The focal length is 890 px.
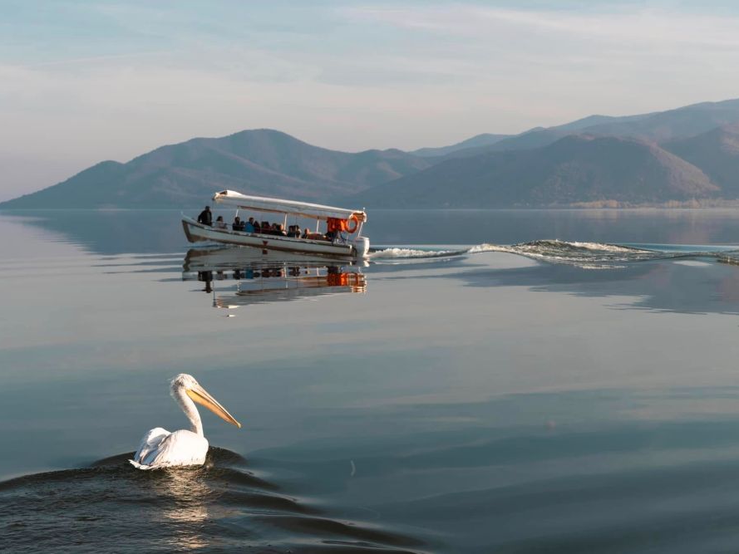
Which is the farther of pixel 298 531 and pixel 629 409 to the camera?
pixel 629 409

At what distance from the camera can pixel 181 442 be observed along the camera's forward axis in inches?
498

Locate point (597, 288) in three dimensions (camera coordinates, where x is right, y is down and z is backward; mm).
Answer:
(9527, 487, -37023)

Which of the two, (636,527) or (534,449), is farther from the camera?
(534,449)

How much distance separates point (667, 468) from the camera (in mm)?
12701

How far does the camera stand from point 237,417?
15955 mm

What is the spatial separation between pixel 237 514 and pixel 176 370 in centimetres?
950

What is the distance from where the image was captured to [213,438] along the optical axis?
14613 mm

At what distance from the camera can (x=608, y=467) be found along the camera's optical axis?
1281 centimetres

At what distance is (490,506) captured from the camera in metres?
11.4

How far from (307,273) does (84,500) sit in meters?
34.7

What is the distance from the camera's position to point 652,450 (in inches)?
533

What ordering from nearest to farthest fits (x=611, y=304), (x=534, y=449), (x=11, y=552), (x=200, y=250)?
1. (x=11, y=552)
2. (x=534, y=449)
3. (x=611, y=304)
4. (x=200, y=250)

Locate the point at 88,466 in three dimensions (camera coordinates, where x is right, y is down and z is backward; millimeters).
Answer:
(-4118, 2777, -13002)

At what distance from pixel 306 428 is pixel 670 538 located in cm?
665

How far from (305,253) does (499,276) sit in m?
19.3

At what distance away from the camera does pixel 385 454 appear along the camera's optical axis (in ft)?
44.5

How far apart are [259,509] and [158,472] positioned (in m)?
2.03

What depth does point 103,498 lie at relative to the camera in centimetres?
1133

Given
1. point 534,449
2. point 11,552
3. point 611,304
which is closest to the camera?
point 11,552

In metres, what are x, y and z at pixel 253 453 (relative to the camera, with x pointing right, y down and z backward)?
(-1.78, 2.73, -13.69)

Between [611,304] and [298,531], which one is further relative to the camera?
[611,304]

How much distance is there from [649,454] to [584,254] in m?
46.0
